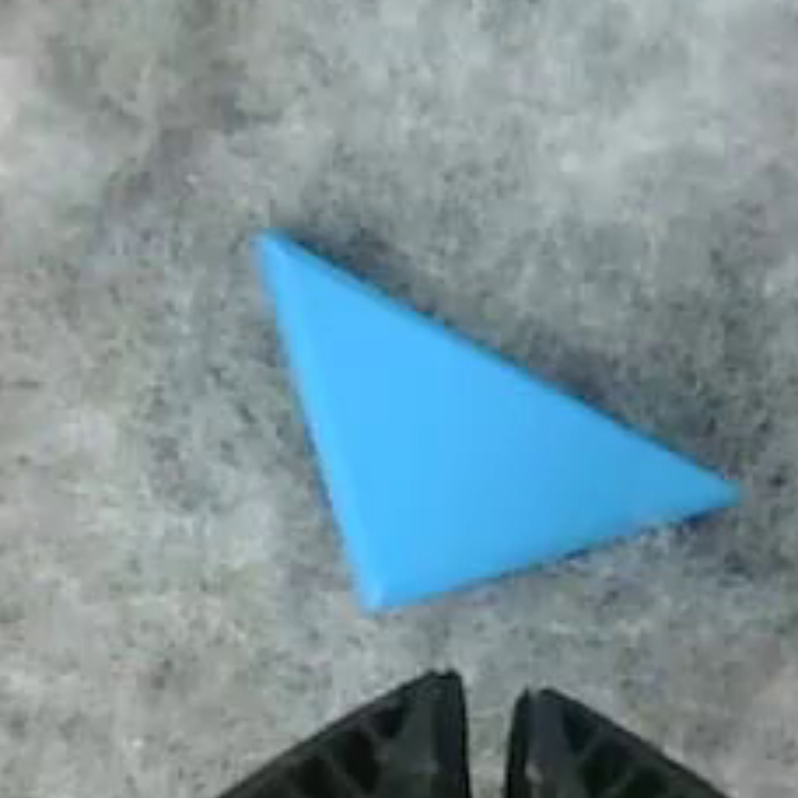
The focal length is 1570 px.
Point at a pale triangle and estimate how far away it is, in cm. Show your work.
Pixel: (467, 463)
Edge pixels: (364, 605), (499, 359)
Apparent size = √((499 - 364)² + (605 - 359)²) = 281 px
Actual size ≈ 2.4 cm
Distance = focal length · actual size / apparent size = 1570 · 2.4 / 281 = 13.4 cm
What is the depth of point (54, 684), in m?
0.15
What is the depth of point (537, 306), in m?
0.14
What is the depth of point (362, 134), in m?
0.14
